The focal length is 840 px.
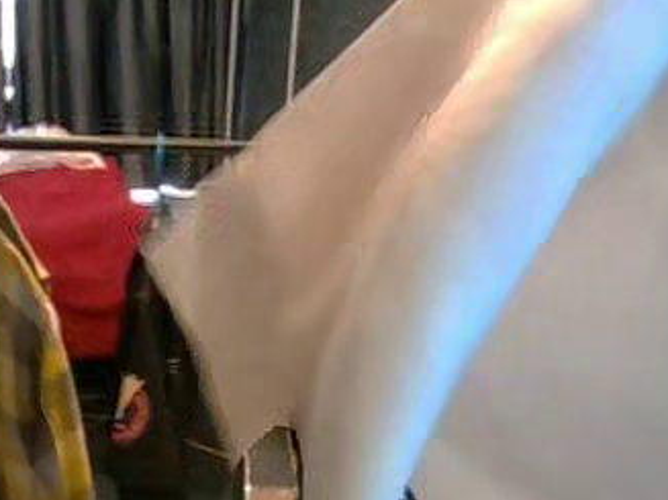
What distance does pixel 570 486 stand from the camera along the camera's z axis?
116 mm

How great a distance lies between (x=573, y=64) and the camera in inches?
3.39

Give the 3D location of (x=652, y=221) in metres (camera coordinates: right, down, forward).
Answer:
(0.042, -0.004, 0.118)

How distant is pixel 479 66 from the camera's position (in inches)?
3.60

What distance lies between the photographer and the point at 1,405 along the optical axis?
0.873 meters

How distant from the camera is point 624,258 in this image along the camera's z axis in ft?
0.383

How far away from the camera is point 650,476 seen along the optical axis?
119 mm

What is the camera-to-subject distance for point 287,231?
123 millimetres

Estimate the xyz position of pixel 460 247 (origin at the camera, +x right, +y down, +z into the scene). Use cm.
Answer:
(1.1, 0.0, 7.7)

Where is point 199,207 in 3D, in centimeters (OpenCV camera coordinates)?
(-2.4, -0.8, 14.5)

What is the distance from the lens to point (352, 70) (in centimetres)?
12.9

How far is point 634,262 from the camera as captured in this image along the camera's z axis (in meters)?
0.117
